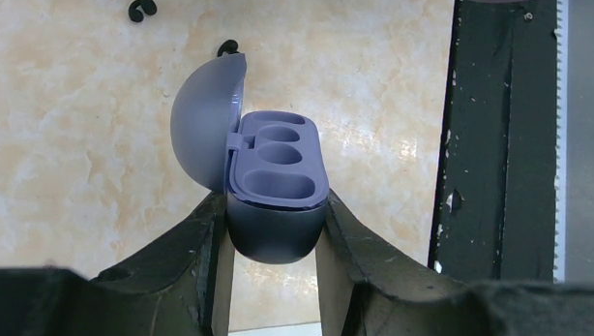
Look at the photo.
Q1. Tell me whether the charging case at pixel (276, 202) is closer to the camera than the spot at (550, 42). (yes/no)
A1. Yes

Q2. Range to the sockets at pixel (280, 154)?
A2. About 4.9 inches

Q3. So how far away from us is the spot at (478, 12) in this picture?
A3. About 17.9 inches

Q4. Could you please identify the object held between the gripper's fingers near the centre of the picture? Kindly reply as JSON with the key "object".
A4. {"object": "open earbud charging case"}

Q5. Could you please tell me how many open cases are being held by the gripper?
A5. One

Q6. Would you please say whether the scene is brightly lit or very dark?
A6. Brightly lit

